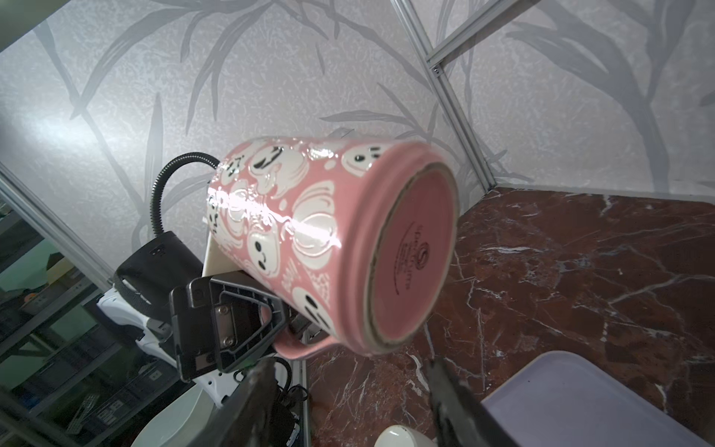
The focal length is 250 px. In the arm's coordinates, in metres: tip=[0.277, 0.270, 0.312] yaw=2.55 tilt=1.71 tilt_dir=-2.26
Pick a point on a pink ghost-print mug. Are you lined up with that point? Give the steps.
Pink ghost-print mug: at (333, 216)
Where the gripper would land if lowered vertically: (345, 369)
Gap right in the image ≈ 0.027 m (measured parallel to the ground, though from here the point appears left of the landing spot)
Gap up in the image ≈ 0.003 m
Image right, in the arm's axes = (cos(yaw), sin(yaw)) = (cos(2.55), sin(2.55)) = (-0.830, 0.558)
Image up, in the arm's axes = (-sin(yaw), cos(yaw)) = (-0.558, -0.830)
Move = gap right · image right + gap up · image up = 0.027 · (-0.830, 0.558) + 0.003 · (-0.558, -0.830) = (-0.024, 0.013) m
Goal = tip + move = (0.277, 0.270) + (-0.024, 0.013) = (0.253, 0.283) m
Length of the move = √((-0.024)² + 0.013²) = 0.027 m
Lined up (within 0.02 m)? 0.027 ≥ 0.02, so no
